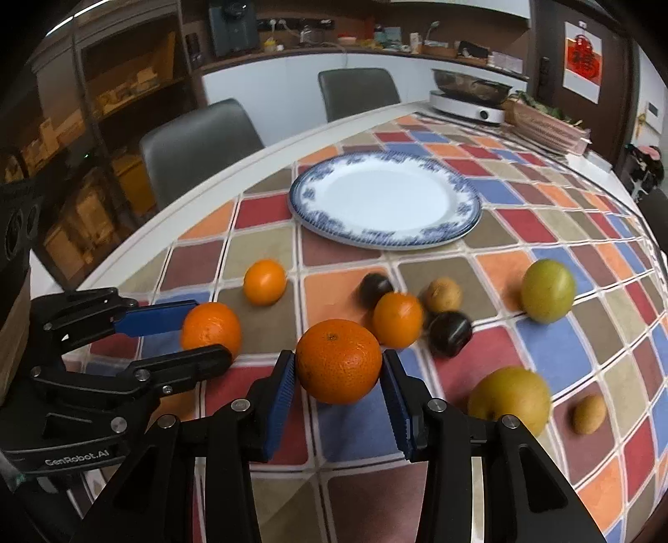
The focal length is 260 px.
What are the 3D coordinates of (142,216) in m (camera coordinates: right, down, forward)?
(-0.748, -0.272, 0.751)

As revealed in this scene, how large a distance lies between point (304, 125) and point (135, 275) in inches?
42.77

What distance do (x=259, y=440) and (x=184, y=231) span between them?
301 mm

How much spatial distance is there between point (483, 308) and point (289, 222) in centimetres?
20.2

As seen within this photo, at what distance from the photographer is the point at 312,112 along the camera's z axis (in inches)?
39.83

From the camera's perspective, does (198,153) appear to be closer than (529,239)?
No

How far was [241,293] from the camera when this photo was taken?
20.5 centimetres

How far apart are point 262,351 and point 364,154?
1.007 feet

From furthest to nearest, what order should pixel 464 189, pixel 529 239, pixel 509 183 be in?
1. pixel 509 183
2. pixel 464 189
3. pixel 529 239

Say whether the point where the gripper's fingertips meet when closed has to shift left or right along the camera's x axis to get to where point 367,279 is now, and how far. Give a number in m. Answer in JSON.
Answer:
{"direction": "right", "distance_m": 0.019}

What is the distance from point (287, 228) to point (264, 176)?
0.15m

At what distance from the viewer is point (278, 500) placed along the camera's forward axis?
10.5 centimetres

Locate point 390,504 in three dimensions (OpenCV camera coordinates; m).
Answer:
(0.028, 0.117, 0.100)

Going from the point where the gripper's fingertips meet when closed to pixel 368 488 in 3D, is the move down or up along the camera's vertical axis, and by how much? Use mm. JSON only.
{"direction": "down", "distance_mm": 73}

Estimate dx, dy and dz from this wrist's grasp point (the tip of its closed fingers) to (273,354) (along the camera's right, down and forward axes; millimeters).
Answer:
(-45, 9, 38)

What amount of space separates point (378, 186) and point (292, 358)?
0.25 meters

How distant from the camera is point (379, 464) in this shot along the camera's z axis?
0.12 metres

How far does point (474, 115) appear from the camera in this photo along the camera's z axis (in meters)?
0.52

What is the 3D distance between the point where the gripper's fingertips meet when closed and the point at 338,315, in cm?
5.7

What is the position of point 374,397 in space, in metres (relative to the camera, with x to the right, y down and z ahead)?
(0.022, 0.065, 0.144)

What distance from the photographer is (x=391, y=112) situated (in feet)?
1.92

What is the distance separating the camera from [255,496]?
0.11m

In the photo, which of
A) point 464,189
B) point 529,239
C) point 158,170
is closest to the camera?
point 529,239

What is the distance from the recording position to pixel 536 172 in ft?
1.13

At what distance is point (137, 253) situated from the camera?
26.7cm

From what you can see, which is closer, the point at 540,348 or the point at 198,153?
the point at 540,348
